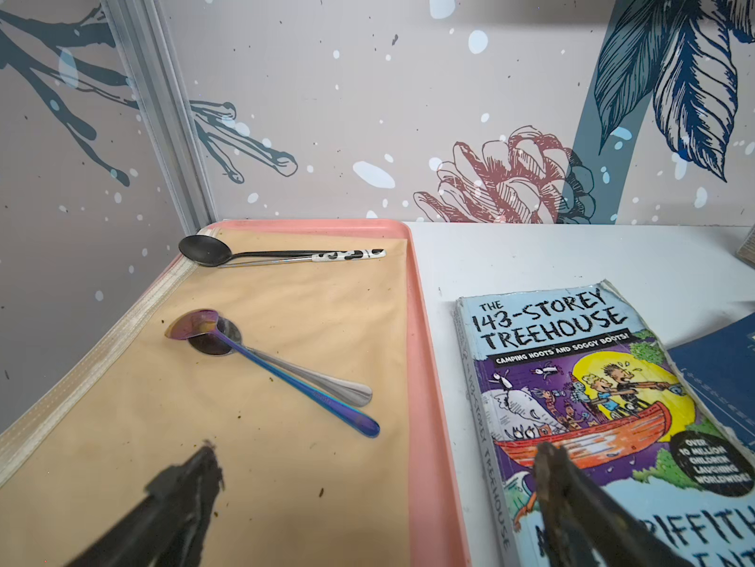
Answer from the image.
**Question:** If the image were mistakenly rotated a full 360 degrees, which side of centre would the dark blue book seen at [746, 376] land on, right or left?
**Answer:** right

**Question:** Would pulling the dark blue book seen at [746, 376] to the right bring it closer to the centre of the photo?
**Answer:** no

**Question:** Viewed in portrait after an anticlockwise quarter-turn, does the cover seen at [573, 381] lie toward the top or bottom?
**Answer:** top

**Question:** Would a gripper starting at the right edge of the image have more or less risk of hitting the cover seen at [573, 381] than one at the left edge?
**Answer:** more

